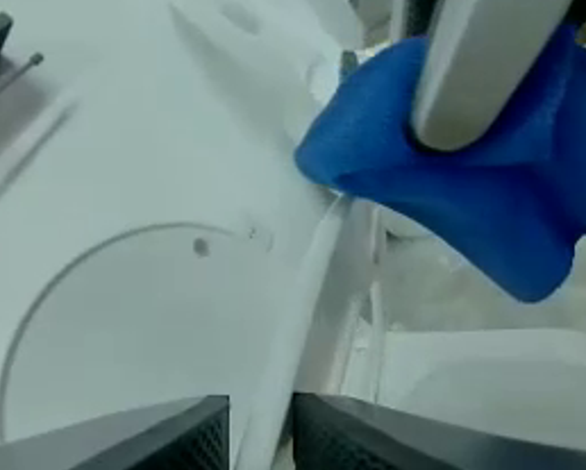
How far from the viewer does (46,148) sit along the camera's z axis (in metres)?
0.47

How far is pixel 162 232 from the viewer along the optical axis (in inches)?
12.31

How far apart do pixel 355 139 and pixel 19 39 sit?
0.66m

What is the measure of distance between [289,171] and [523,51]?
0.87 meters

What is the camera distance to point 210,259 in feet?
1.12

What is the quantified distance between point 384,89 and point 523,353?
1.389ft

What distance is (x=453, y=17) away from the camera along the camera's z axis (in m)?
0.09

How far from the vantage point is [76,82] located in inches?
20.52

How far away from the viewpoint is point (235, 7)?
31.24 inches

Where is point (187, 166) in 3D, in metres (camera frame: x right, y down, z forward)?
(-0.217, -0.141, 0.681)

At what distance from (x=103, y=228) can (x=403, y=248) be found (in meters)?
0.90

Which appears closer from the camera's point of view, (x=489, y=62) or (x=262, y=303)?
(x=489, y=62)

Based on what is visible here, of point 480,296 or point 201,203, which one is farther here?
point 480,296

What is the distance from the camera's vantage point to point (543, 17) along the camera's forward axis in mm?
78

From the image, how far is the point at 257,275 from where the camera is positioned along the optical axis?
0.38 meters

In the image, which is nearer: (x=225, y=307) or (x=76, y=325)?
(x=76, y=325)

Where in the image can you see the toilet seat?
[325, 284]

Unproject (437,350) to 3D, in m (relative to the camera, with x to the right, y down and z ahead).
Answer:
(0.197, 0.158, 0.444)
